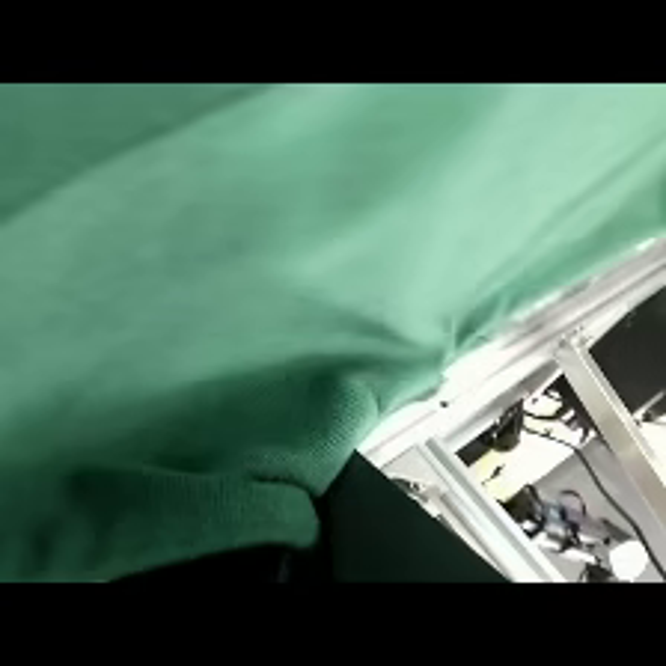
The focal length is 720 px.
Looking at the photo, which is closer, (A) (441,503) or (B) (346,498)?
(B) (346,498)

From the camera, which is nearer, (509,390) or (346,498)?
(346,498)

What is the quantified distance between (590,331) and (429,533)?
1.534 ft

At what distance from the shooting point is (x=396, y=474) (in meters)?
0.377

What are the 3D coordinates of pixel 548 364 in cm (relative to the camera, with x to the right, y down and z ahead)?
(17.5, 1.5, 52.4)

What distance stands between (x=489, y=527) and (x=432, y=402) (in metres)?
0.074

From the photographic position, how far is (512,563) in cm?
35.7

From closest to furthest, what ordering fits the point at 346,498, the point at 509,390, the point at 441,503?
the point at 346,498 < the point at 441,503 < the point at 509,390

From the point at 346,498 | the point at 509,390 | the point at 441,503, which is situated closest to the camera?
the point at 346,498

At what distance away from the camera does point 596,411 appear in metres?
0.472

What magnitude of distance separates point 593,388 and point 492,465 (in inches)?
14.83

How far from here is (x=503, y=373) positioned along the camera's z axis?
0.467 m

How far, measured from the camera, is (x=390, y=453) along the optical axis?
373mm

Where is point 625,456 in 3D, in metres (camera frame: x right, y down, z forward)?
(0.201, 0.071, 0.454)

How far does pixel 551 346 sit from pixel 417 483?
17.9cm

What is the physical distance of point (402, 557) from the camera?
10.8 cm

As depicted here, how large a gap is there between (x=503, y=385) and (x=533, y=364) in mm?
32

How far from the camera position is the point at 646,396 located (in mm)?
615

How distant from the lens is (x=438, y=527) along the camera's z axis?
11.9 cm

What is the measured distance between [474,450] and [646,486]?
325mm

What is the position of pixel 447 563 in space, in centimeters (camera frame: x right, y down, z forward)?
(2.0, 3.3, 10.6)

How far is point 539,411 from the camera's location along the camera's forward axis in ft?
2.347
